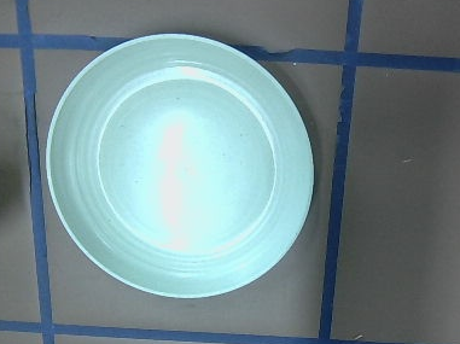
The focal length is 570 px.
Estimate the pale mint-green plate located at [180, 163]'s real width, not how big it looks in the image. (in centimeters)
19.6 centimeters

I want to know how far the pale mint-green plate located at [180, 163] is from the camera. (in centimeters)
42.9 centimeters

